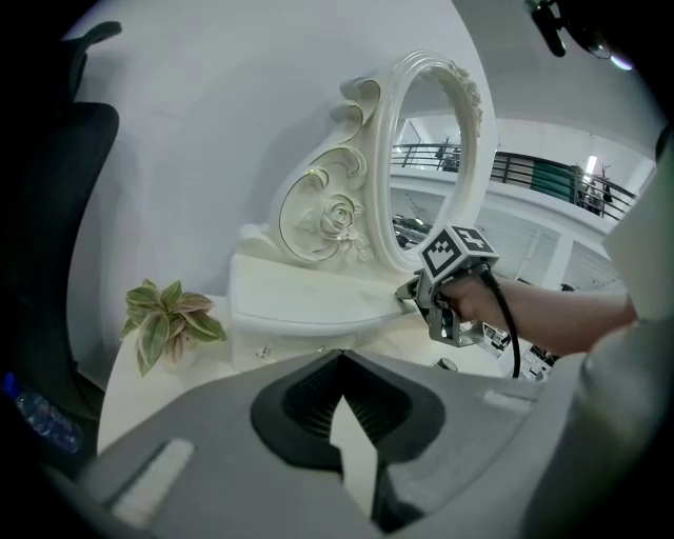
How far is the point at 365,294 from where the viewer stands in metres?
0.270

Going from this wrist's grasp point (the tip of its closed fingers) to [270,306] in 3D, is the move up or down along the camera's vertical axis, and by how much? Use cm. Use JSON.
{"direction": "up", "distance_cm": 2.4}

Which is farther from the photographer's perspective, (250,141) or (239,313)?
(250,141)

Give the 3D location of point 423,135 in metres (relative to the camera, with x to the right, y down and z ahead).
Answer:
(2.315, -3.717, 3.215)

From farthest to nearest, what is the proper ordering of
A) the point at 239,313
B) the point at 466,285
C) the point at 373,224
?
the point at 373,224 > the point at 466,285 > the point at 239,313

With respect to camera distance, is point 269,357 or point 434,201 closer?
point 269,357

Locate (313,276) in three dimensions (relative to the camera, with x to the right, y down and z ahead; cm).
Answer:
(-3.9, 0.7, 24.5)

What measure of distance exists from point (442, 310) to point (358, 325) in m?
0.136

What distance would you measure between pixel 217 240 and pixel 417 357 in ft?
1.512

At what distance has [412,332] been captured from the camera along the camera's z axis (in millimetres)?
428

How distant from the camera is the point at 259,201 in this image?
23.9cm

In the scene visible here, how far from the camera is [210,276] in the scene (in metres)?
0.242

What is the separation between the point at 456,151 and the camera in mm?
2405

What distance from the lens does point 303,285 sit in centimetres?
19.5

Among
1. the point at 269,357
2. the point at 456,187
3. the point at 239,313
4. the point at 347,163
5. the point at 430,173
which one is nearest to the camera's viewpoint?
the point at 239,313

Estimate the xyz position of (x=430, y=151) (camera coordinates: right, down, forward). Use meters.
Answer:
(2.351, -3.107, 3.166)

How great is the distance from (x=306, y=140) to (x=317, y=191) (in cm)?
12.0

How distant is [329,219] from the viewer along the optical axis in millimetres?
222

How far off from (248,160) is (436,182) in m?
3.715

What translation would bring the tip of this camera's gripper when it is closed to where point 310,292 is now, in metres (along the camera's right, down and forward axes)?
(-0.042, -0.029, 0.077)

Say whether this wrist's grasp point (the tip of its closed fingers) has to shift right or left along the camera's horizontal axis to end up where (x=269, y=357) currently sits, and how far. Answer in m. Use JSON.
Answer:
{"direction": "left", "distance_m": 0.077}

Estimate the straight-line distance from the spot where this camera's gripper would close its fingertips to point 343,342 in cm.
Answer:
9.4

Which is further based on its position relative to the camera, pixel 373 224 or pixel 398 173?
pixel 398 173

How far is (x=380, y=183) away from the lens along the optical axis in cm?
24.7

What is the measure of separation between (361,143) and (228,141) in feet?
0.689

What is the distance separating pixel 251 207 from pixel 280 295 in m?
0.179

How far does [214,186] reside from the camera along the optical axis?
0.195 meters
